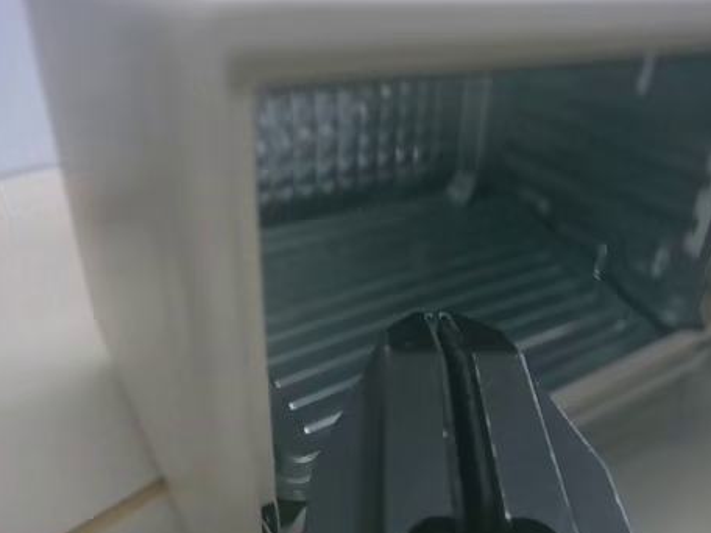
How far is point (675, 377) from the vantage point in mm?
308

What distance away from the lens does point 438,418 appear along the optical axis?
65 mm

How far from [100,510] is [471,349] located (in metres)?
0.219

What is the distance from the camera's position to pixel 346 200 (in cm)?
39.3

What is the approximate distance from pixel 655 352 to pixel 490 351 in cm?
24.3

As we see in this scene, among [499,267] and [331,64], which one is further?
[499,267]

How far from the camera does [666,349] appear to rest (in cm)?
28.6

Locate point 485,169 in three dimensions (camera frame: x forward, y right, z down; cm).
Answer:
(42.6, 9.1, -6.7)

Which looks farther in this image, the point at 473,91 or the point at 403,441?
the point at 473,91

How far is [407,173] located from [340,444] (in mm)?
351

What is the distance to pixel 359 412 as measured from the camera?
0.230ft

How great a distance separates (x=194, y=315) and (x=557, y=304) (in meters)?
0.230

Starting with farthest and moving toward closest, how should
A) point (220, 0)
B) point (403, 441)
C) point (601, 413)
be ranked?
point (601, 413) > point (220, 0) > point (403, 441)

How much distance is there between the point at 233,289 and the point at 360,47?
5.5cm

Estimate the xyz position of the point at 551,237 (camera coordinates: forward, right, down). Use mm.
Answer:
(378, 122, -18)

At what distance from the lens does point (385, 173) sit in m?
0.398

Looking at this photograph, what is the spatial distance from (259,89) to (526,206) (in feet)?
1.015

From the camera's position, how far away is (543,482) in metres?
0.060

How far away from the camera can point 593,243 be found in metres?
0.350

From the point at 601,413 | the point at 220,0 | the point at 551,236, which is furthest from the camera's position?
the point at 551,236

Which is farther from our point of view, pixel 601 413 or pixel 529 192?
pixel 529 192

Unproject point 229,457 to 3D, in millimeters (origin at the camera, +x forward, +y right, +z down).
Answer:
(152, -31, 47)

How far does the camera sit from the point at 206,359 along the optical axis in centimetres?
13.9
